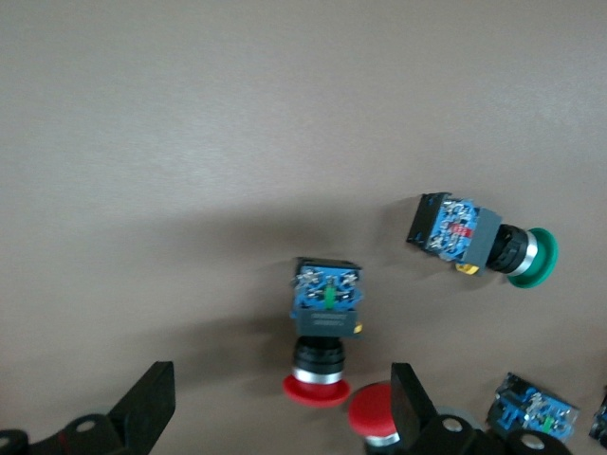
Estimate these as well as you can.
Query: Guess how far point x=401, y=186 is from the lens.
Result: Somewhere near 0.227 m.
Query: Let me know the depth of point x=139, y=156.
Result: It's about 0.202 m away.
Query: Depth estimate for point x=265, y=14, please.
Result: About 0.204 m.
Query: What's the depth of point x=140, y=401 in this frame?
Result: It's roughly 0.120 m from the lens.
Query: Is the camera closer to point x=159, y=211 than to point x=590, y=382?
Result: Yes
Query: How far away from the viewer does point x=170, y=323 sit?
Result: Close to 0.214 m.
